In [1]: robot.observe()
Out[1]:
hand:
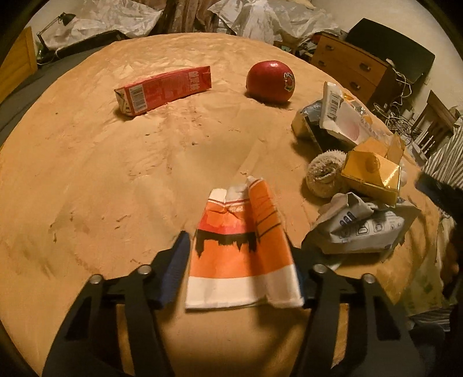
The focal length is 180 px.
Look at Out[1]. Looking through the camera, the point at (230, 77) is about 11.4 inches away.
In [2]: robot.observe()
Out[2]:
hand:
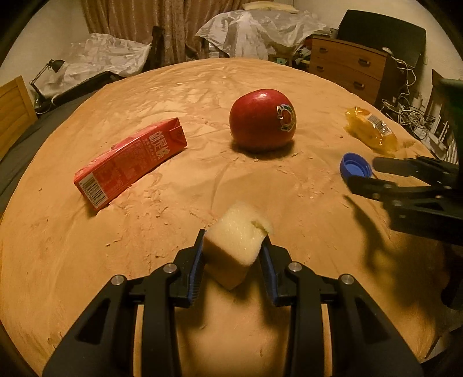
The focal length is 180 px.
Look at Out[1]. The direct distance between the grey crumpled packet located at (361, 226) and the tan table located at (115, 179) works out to 7.5 inches.
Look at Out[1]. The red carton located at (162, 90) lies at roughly 6.9 inches from the camera.
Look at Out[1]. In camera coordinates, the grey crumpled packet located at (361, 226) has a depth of 4.0 inches.
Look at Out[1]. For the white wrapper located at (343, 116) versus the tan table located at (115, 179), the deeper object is the white wrapper.
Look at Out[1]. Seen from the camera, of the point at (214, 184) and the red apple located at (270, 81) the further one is the red apple located at (270, 81).
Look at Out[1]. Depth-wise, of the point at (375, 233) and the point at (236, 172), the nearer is the point at (375, 233).
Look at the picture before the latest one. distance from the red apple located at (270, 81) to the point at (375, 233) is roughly 8.4 inches
